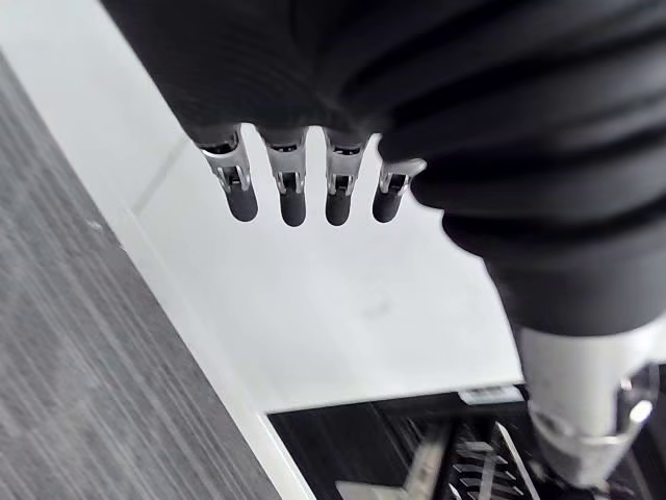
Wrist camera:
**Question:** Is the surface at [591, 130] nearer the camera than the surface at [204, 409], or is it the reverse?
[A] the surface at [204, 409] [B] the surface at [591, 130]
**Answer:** B

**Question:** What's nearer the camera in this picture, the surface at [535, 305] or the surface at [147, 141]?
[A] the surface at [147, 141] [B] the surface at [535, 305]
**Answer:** B

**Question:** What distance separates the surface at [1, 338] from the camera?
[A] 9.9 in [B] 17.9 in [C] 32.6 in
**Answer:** B

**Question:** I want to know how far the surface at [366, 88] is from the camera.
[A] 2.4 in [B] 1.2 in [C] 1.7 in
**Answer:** A

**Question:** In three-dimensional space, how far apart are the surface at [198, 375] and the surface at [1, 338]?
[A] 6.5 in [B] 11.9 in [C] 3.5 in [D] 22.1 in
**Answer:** B

